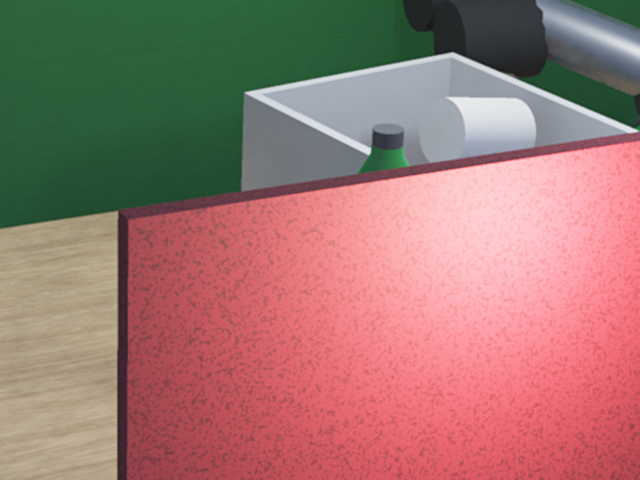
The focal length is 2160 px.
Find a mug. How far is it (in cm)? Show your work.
Position in the image: (475, 127)
Opposite edges: (419, 132), (532, 115)
Apparent size = sqrt((532 - 419)**2 + (132 - 115)**2) = 114 px
True size ~ 12.7 cm
Distance = focal length * true size / apparent size = 2160 * 12.7 / 114 = 240.6 cm
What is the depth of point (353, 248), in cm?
165.9
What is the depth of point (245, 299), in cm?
162.9
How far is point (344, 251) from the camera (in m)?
1.656
